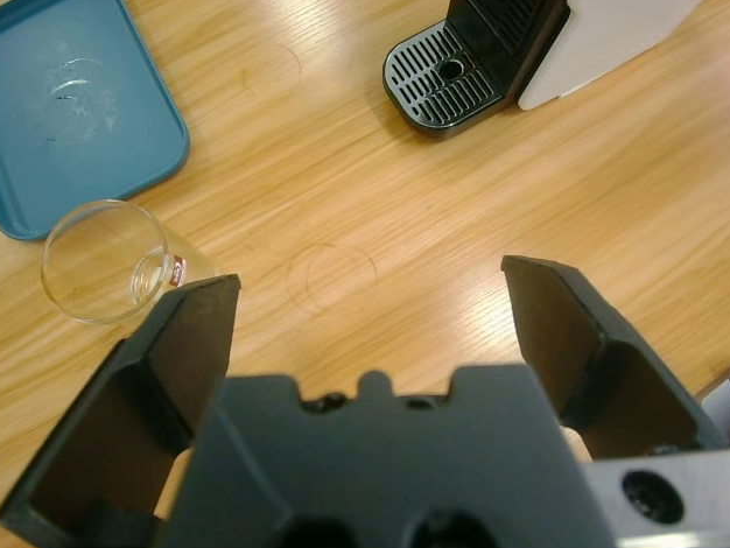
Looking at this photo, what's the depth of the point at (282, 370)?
around 27.0 cm
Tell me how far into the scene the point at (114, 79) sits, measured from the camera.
around 31.7 cm
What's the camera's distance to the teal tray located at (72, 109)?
around 31.1 cm
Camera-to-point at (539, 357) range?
around 9.5 cm
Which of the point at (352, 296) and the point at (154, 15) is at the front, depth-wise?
the point at (352, 296)
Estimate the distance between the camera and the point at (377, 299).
around 28.1 cm
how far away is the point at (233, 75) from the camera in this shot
around 32.0 cm
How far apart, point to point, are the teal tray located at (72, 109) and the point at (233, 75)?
around 14.3 cm
